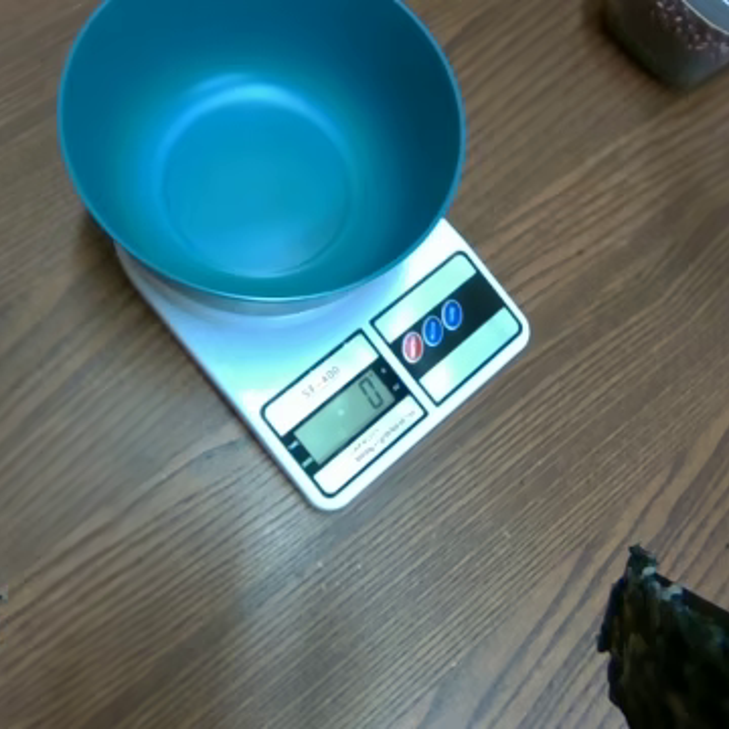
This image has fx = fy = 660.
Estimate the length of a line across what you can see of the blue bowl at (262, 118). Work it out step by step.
True size ≈ 16.2 cm
Edges: (63, 150), (462, 150)
Size in pixels = 462 - 63 = 399 px
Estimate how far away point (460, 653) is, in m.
0.319
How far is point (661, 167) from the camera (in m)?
0.409
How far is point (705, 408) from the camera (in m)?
0.369
